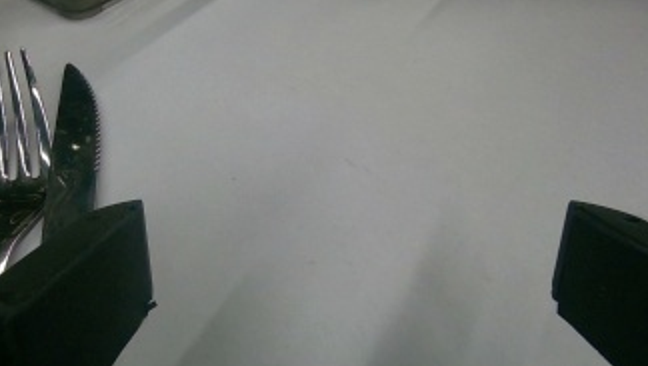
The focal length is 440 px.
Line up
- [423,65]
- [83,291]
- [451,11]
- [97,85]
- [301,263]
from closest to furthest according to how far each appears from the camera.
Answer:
[83,291] → [301,263] → [97,85] → [423,65] → [451,11]

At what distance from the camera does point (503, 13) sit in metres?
0.24

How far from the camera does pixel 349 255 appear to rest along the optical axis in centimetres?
13.8

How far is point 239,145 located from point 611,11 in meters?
0.24

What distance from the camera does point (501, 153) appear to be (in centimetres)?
17.5

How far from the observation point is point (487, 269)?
143mm

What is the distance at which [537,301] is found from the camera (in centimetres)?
13.9

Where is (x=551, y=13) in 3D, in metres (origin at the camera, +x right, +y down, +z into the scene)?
(0.127, -0.095, 0.246)

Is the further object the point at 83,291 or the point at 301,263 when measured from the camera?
the point at 301,263

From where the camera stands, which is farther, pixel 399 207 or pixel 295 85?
pixel 295 85

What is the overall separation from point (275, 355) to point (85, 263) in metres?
0.06

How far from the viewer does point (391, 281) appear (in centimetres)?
13.5

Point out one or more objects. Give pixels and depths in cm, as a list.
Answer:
- fork [3,179]: 13.3 cm
- serrated knife [73,163]: 13.8 cm

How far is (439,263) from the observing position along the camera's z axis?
5.58 inches

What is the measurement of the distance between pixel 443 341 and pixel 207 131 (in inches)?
4.20

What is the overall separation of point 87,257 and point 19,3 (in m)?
0.17

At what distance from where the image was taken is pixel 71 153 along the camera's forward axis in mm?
141

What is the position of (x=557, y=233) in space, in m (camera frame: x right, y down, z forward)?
(0.083, 0.018, 0.156)
